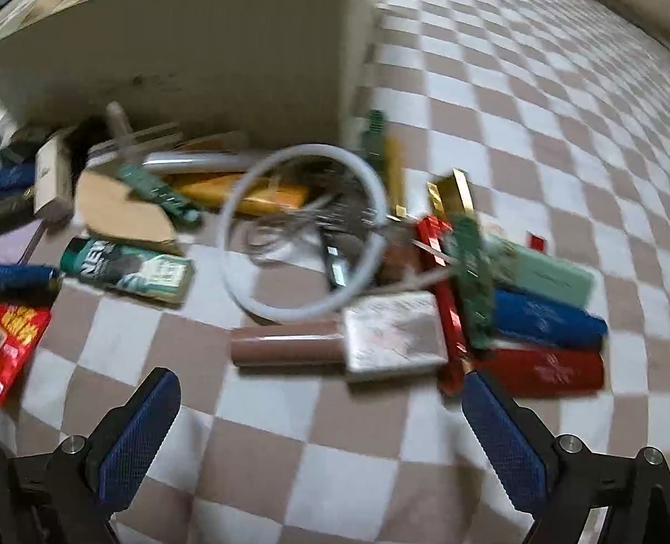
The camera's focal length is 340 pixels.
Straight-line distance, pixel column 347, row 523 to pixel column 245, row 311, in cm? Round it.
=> 10 centimetres
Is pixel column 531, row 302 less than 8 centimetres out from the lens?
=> No
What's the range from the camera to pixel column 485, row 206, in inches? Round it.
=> 7 inches
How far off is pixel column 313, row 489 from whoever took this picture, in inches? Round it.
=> 5 inches
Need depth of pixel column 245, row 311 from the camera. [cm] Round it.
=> 15 centimetres
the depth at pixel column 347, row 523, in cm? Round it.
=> 11 centimetres
